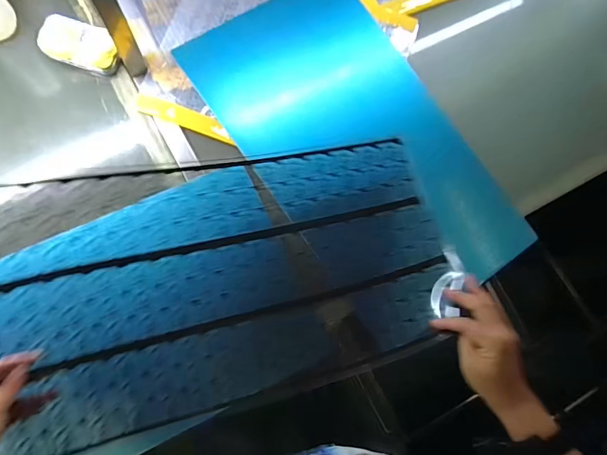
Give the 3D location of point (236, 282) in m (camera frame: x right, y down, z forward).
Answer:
(-0.093, 0.080, 0.561)

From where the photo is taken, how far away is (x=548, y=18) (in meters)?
1.045

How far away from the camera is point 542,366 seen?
1.270 m

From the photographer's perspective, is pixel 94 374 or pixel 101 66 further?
pixel 101 66

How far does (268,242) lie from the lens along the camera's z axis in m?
0.581

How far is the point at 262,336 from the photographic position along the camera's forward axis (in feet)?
1.792

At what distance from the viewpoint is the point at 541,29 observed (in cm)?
106.2

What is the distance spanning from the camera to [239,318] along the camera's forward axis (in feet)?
1.816

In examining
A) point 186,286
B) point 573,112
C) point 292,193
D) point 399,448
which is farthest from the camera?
point 399,448

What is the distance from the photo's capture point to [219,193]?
583 millimetres

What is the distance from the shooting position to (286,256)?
1.898ft

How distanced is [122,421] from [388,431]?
32.59 inches

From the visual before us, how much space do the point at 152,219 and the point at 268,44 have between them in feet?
1.267

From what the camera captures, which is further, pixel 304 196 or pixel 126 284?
pixel 304 196

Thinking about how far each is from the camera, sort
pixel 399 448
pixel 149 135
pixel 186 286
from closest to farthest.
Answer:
pixel 186 286, pixel 149 135, pixel 399 448

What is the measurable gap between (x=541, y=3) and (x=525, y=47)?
100mm

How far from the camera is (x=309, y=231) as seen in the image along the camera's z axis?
0.594 metres

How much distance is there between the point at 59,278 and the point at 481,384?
1.692 ft

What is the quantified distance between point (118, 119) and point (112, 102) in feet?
0.094

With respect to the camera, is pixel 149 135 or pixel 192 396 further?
pixel 149 135

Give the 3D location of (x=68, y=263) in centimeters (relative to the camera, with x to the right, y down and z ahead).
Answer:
(-27.9, 4.6, 49.1)

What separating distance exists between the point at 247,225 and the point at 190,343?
183mm

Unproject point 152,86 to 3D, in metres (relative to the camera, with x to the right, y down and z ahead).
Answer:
(-0.241, -0.221, 0.690)
